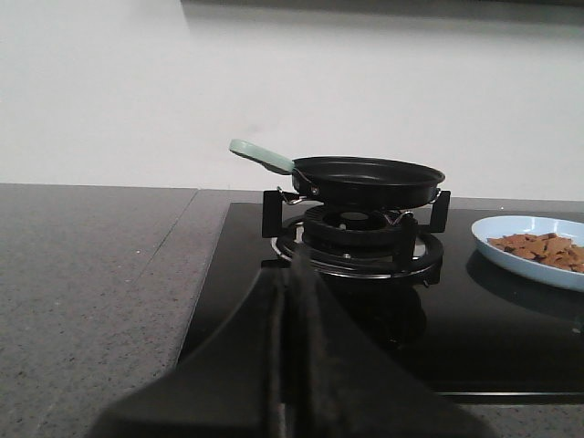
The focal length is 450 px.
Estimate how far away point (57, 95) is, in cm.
69.1
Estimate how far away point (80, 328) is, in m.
0.32
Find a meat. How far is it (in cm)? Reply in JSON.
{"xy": [552, 250], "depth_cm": 45.8}
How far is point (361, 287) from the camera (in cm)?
39.0
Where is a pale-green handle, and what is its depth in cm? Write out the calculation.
Location: (276, 163)
Endpoints: (230, 143), (291, 169)
Size in the image = sqrt((291 - 230)**2 + (169 - 143)**2) = 66 px
Actual size ~ 6.0 cm
Depth = focal length * actual size / size in the image = 450 * 6.0 / 66 = 40.9 cm
